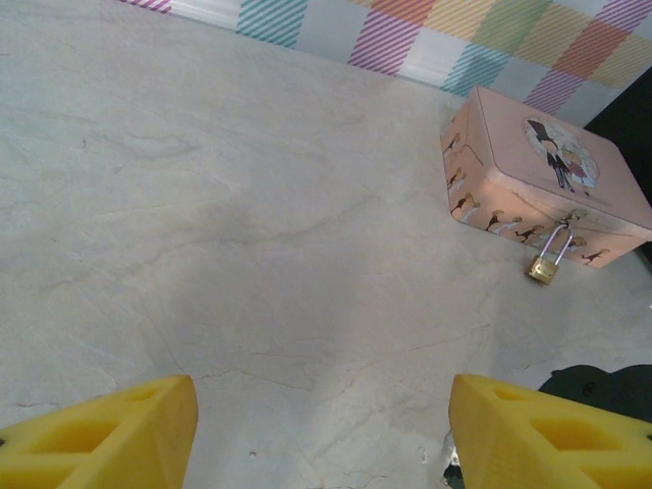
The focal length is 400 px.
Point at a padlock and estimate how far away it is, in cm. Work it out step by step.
Position in the image: (542, 269)
Endpoints: (537, 280), (566, 221)
Size in the image = sqrt((566 - 537)**2 + (280 - 221)**2) = 66 px
True size ~ 7.8 cm
Depth = focal length * true size / size in the image = 400 * 7.8 / 66 = 47.3 cm
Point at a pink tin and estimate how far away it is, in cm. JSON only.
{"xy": [526, 170], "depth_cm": 44.7}
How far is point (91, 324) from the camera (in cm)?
28.6
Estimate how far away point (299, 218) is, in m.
0.407
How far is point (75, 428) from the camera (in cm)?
7.0
